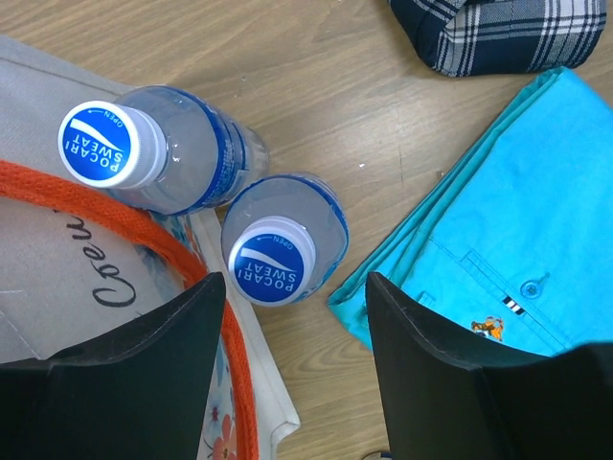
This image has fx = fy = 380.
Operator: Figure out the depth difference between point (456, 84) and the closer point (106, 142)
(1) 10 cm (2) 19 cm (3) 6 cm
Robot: (2)
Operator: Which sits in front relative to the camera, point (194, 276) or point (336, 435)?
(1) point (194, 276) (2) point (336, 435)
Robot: (1)
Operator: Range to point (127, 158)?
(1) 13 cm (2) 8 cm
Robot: (1)
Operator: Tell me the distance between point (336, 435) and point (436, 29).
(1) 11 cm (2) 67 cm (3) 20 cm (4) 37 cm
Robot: (4)
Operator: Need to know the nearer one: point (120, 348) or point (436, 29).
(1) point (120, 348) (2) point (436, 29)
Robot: (1)
